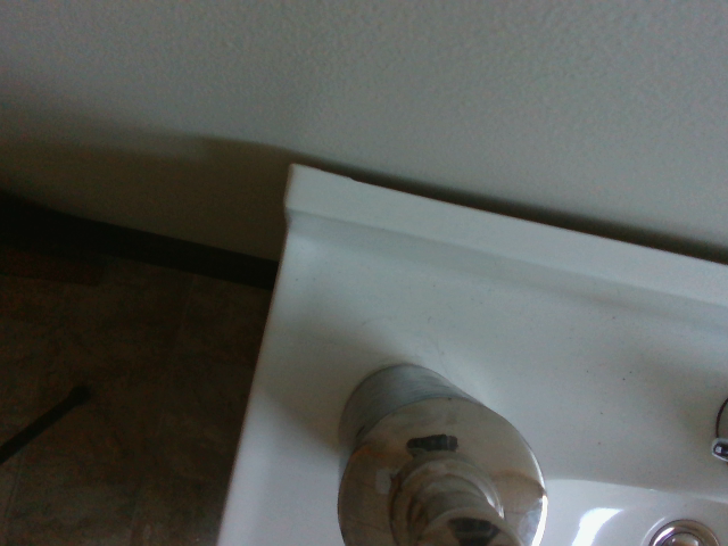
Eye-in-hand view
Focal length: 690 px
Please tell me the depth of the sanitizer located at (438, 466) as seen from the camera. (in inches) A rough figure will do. 7 inches
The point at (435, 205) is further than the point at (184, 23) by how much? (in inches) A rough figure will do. 3 inches
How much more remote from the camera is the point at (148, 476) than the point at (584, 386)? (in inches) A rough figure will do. 30 inches
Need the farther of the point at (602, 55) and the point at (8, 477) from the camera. the point at (8, 477)
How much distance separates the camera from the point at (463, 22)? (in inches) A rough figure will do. 6 inches
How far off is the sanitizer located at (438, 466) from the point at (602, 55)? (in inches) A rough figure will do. 4 inches
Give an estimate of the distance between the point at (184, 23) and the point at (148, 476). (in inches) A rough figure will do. 41 inches
